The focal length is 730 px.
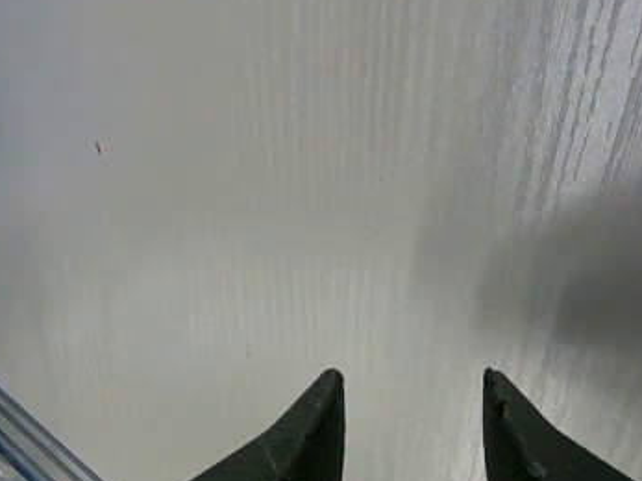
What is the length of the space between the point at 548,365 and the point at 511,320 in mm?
13

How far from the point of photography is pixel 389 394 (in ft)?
0.636

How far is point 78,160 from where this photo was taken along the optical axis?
0.261 metres

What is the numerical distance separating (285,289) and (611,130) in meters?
0.110

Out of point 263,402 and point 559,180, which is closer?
point 559,180

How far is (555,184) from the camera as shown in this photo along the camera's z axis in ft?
0.439

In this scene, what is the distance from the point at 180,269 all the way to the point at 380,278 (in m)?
0.088

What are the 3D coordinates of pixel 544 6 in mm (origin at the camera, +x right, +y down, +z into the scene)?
(39, -40, 123)

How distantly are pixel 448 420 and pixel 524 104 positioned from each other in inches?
3.40

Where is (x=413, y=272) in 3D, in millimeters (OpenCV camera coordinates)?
(22, 8, 170)

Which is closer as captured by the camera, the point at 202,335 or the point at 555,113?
the point at 555,113

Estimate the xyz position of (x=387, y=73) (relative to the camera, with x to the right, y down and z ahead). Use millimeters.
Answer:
(14, -35, 153)

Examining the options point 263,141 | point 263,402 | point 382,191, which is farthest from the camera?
point 263,402

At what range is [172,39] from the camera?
19.9cm

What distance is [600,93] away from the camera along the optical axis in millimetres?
121

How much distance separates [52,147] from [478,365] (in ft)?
0.586

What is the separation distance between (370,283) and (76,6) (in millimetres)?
122

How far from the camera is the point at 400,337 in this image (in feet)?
0.596

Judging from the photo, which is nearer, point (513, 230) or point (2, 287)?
point (513, 230)

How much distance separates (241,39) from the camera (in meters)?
0.181

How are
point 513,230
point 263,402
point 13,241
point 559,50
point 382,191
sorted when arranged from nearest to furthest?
point 559,50
point 513,230
point 382,191
point 263,402
point 13,241

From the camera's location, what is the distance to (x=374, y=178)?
0.548 feet

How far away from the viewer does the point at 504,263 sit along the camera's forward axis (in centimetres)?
15.0
